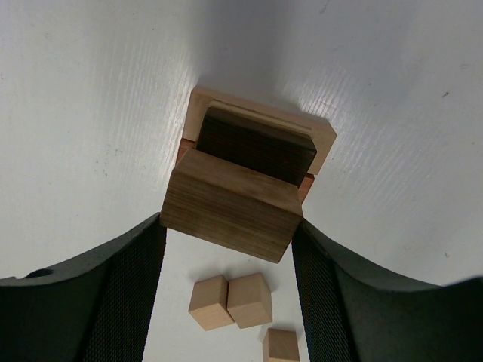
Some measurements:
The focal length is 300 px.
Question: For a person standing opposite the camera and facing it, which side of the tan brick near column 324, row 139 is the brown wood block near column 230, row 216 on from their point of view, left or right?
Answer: right

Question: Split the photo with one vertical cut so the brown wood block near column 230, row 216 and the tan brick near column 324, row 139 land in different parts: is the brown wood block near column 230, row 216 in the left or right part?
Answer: left

